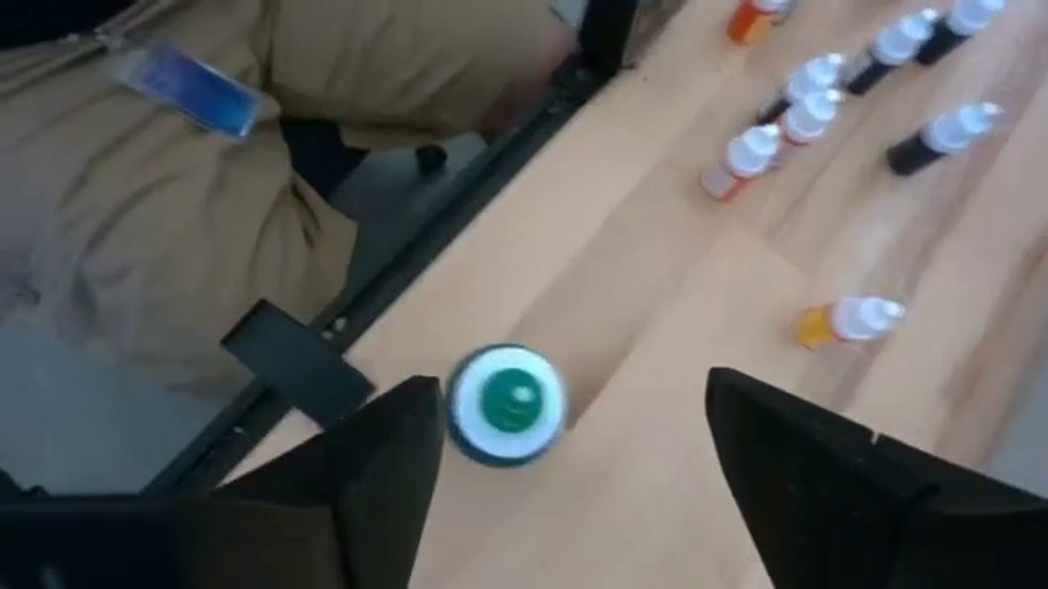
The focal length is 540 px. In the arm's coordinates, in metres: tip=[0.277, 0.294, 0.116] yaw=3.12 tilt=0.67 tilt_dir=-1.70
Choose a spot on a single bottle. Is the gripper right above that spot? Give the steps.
Single bottle: at (506, 403)
Spot straight below the gripper: (562, 399)
Gap right in the picture ≈ -0.013 m
Gap up in the picture ≈ -0.001 m
Picture right, in the arm's axes = (cos(yaw), sin(yaw)) = (cos(3.12), sin(3.12)) = (-1.000, 0.022)
Picture up, in the arm's axes = (-sin(yaw), cos(yaw)) = (-0.022, -1.000)
Move = gap right · picture right + gap up · picture up = -0.013 · (-1.000, 0.022) + (-0.001) · (-0.022, -1.000) = (0.013, 0.001) m
Goal = tip + move = (0.277, 0.294) + (0.013, 0.001) = (0.290, 0.295) m
Distance to move = √(0.013² + 0.001²) = 0.013 m
Lined up (within 0.02 m)? 0.013 < 0.02, so yes
